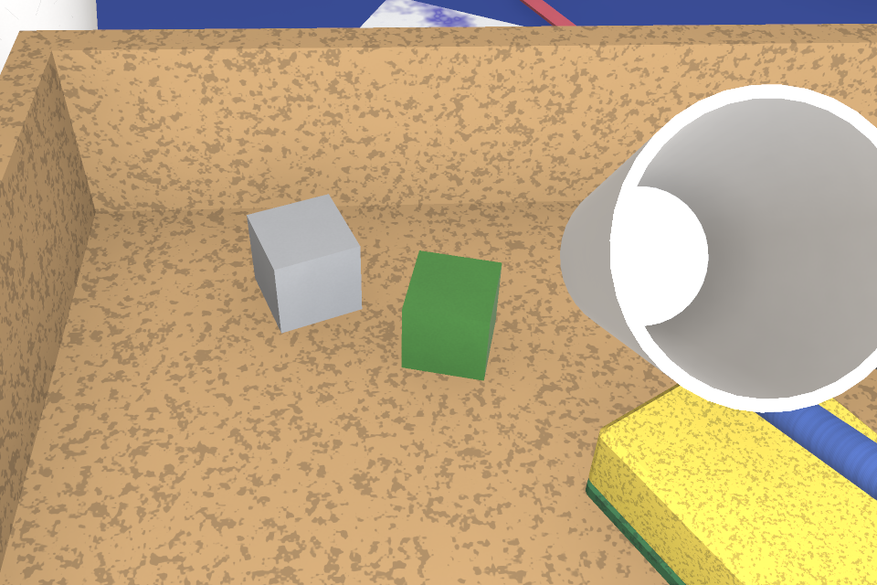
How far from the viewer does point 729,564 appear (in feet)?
0.823

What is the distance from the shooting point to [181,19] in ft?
1.646

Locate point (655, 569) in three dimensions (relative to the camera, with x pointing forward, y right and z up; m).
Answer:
(0.281, 0.063, -0.080)

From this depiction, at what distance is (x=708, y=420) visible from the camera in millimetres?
282

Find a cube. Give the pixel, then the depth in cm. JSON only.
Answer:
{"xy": [305, 262], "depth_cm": 32.6}

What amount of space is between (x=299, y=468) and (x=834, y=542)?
155mm

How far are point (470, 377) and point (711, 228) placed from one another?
0.304 ft

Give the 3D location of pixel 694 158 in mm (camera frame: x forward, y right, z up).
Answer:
(273, 72, 37)

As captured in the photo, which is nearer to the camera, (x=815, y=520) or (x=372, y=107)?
(x=815, y=520)

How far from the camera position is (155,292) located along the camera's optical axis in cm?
35.6

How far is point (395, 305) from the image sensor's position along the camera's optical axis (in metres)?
0.355

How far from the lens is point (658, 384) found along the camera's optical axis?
1.092 ft

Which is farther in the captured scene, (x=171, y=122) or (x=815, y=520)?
(x=171, y=122)

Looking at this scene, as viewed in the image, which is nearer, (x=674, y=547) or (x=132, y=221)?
(x=674, y=547)

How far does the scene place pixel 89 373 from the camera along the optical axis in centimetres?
32.8

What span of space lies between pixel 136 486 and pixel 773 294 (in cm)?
19.5

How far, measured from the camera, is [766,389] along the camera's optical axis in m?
0.225

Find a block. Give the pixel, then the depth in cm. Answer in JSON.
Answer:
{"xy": [449, 314], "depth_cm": 31.3}

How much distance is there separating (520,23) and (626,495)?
30.6 cm
